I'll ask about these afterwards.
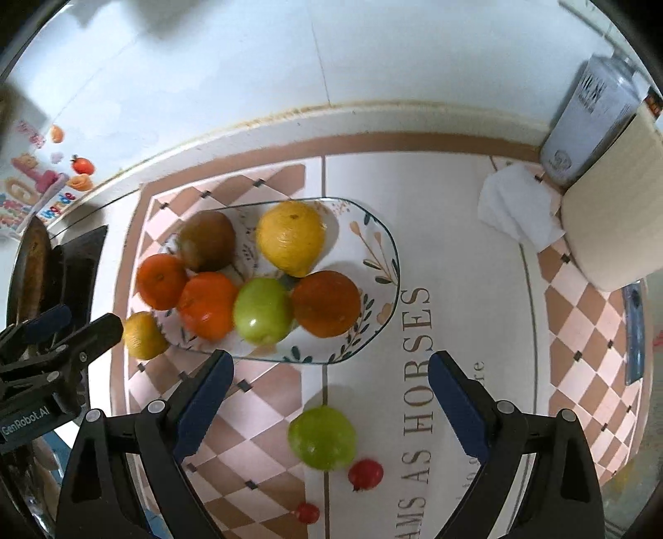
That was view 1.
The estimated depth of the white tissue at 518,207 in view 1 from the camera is nine inches.
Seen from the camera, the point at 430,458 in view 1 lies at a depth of eight inches.
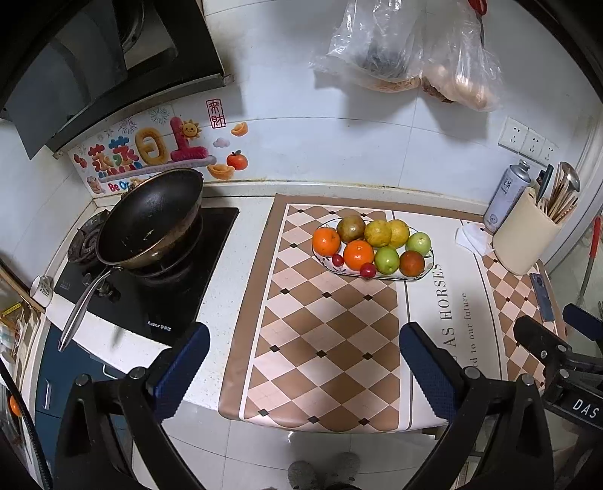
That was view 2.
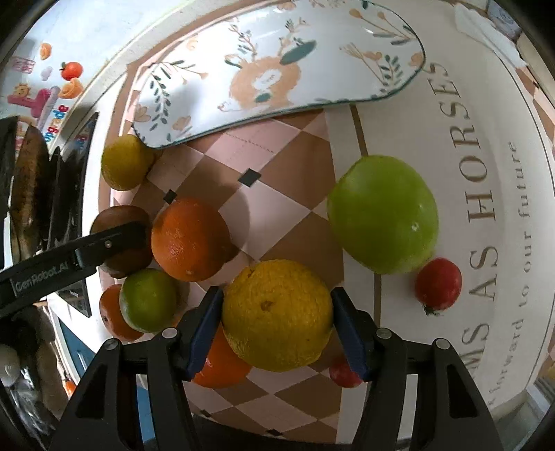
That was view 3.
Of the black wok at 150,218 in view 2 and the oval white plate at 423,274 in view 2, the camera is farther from the black wok.
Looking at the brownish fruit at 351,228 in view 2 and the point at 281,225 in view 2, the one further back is the point at 281,225 in view 2.
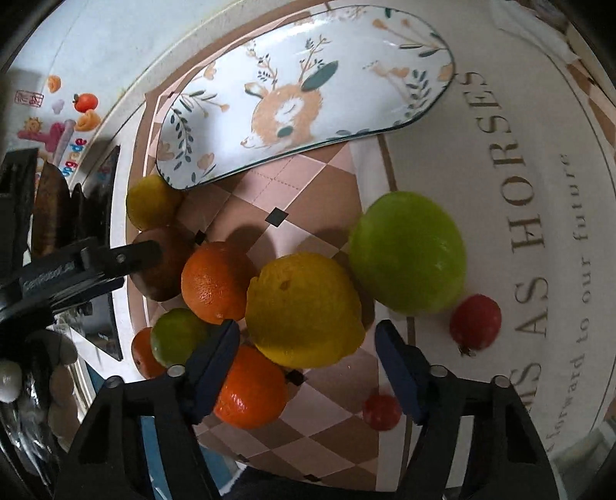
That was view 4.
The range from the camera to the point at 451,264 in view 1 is nine inches.
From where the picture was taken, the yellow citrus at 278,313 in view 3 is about three inches away.
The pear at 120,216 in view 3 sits five inches from the camera.
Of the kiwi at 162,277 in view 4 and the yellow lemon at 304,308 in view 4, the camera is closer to the yellow lemon.
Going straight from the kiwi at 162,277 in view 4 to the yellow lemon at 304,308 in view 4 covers five inches.
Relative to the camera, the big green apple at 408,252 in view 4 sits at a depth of four inches.
